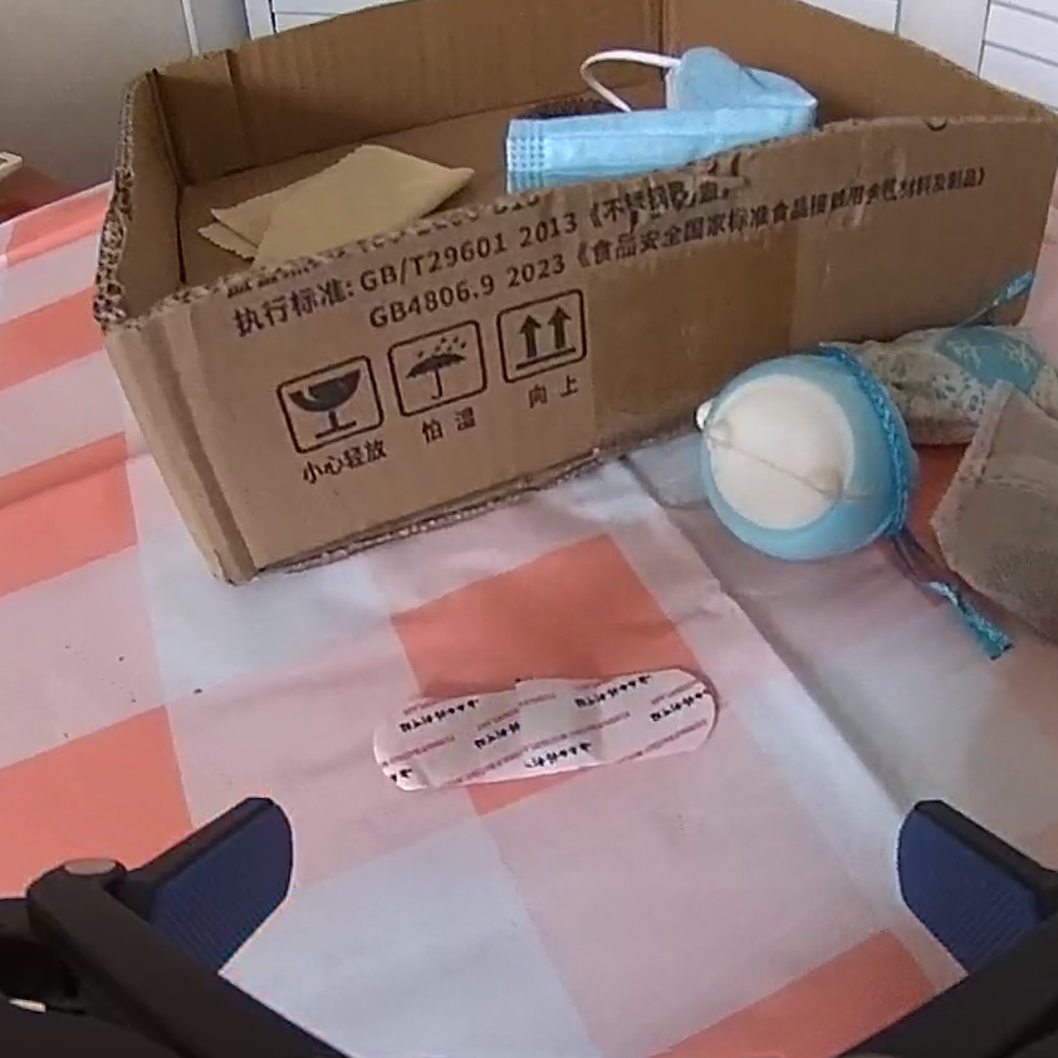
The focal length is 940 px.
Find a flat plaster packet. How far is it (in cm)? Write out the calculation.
Position in the image: (550, 730)
Opposite edges: (373, 748), (716, 706)
Apparent span = √((716 - 373)² + (748 - 706)²) = 346 px
Real span ≈ 7.0 cm
Depth = focal length · real span / apparent span = 940 · 7.0 / 346 = 19.0 cm
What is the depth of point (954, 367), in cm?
22.5
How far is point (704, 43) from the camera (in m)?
0.373
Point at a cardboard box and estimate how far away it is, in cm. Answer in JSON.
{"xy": [607, 334], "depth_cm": 20.7}
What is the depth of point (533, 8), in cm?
36.3
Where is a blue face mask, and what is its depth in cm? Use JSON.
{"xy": [670, 127], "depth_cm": 23.4}
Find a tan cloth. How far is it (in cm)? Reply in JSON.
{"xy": [337, 215], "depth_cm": 29.6}
